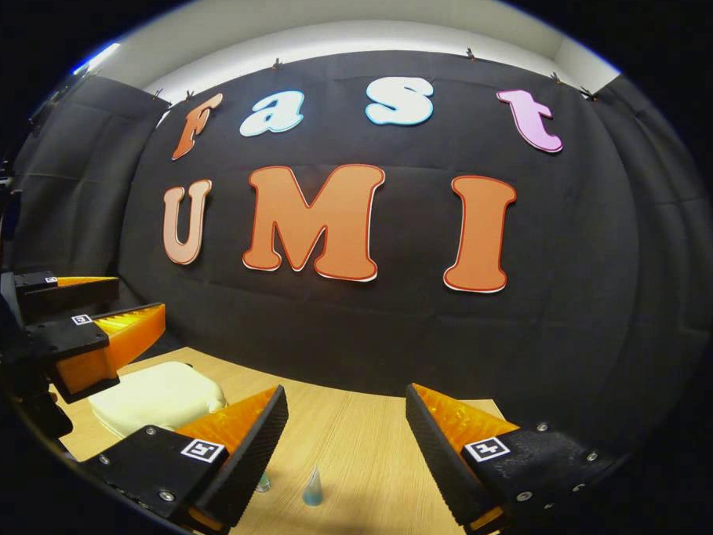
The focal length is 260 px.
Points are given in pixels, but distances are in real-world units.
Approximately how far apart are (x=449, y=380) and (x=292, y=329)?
1.489 ft

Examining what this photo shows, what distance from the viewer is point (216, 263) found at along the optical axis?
674 millimetres

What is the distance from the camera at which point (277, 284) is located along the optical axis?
2.072 ft

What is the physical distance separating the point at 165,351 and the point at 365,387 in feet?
2.751

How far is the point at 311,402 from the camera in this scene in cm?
58.2

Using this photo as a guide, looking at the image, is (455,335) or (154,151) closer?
(455,335)

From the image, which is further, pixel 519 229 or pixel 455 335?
pixel 455 335

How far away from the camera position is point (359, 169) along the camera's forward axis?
0.558 metres

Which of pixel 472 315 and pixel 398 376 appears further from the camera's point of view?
pixel 398 376

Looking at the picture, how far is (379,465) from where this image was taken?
0.349 m

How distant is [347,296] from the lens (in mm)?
593

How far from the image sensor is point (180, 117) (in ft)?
2.444

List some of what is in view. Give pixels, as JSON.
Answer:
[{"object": "tapered skin care tube", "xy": [313, 488]}]

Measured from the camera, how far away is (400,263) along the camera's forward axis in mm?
556

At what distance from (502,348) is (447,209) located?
1.346 feet

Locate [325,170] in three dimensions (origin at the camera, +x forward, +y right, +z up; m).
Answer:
(0.579, -0.073, 0.272)

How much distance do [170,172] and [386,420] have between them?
1208 millimetres

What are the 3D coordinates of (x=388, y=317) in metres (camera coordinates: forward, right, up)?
(0.581, 0.077, -0.133)
